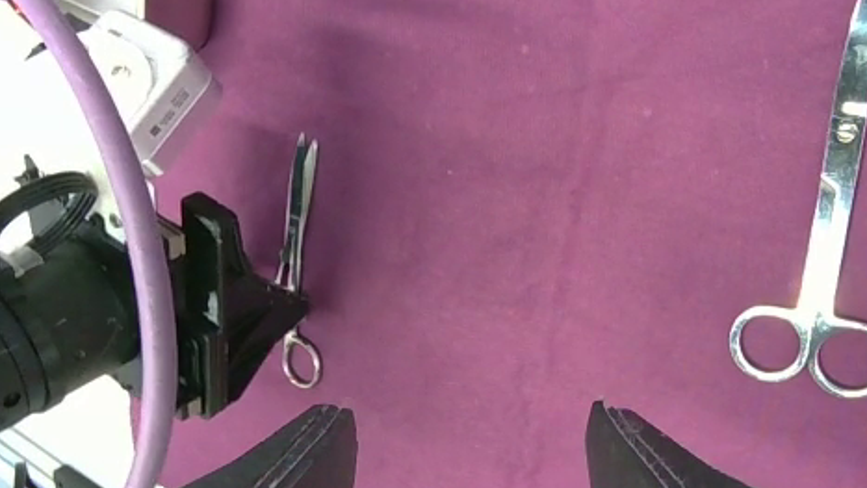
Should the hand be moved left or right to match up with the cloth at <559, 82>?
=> right
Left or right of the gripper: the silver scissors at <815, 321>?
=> right
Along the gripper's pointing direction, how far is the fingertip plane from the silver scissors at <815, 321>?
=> 7.5 cm
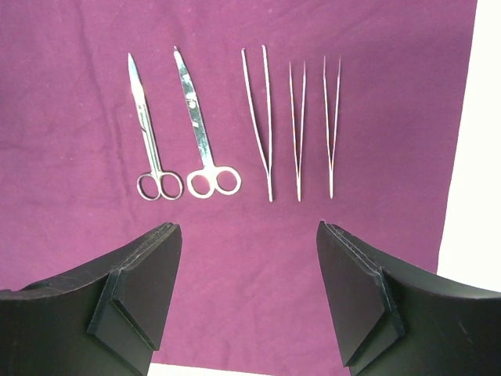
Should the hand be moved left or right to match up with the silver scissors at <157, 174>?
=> left
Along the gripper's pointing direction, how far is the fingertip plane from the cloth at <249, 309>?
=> 3.5 cm
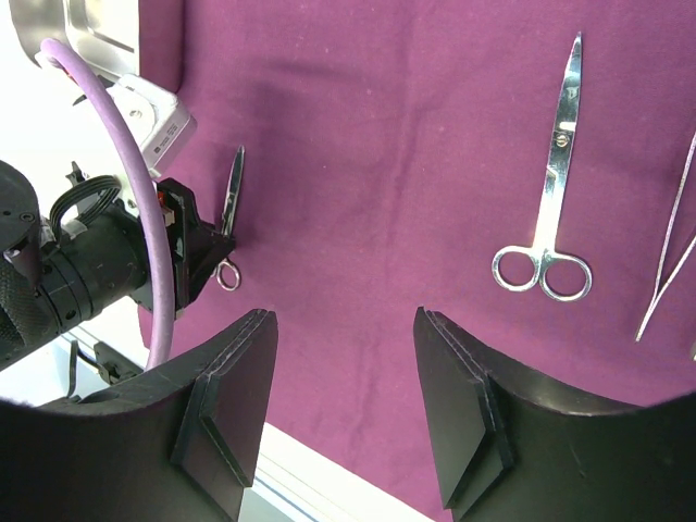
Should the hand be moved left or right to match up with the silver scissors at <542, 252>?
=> right
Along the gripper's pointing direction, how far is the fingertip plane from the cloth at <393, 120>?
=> 14.6 cm
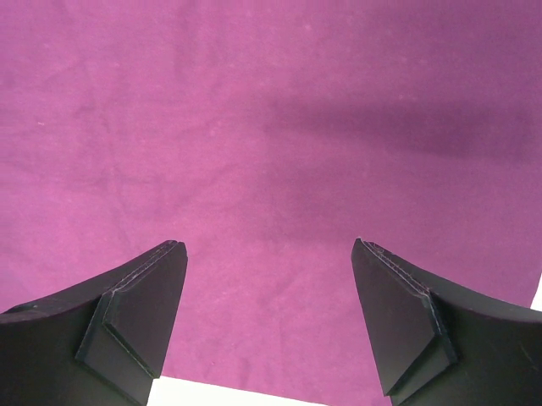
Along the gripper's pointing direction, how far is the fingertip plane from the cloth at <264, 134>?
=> 9.0 cm
